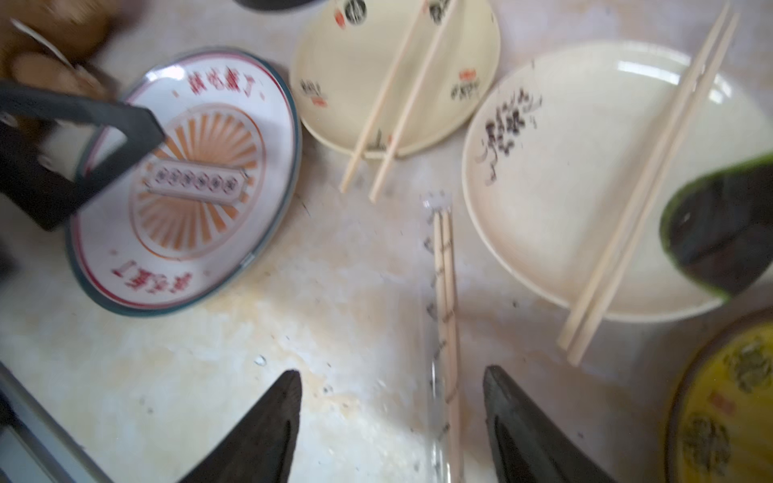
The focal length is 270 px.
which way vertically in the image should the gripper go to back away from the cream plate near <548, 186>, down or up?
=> Down
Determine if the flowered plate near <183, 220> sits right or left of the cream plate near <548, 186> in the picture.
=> Left
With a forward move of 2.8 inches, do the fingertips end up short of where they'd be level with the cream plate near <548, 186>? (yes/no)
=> Yes
